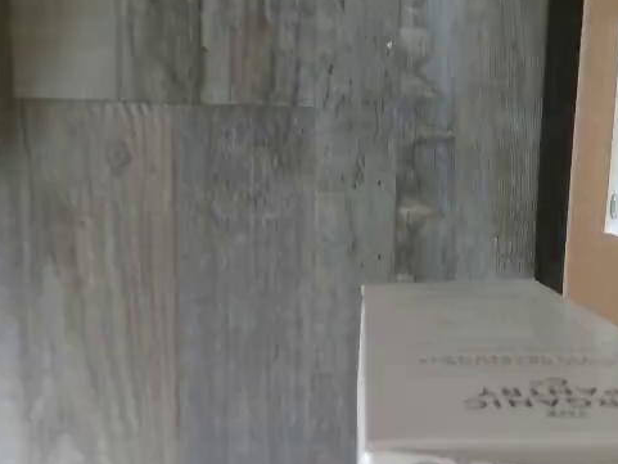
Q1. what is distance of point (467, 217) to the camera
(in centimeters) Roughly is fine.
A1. Looks like 51 cm.

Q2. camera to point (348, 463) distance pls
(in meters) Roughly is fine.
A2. I'd estimate 0.53 m.

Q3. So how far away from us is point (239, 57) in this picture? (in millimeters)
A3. Maybe 491 mm.

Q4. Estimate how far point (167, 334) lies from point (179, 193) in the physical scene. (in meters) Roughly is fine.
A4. Around 0.09 m.

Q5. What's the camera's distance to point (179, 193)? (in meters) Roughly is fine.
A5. About 0.50 m.

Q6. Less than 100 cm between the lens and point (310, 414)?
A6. Yes

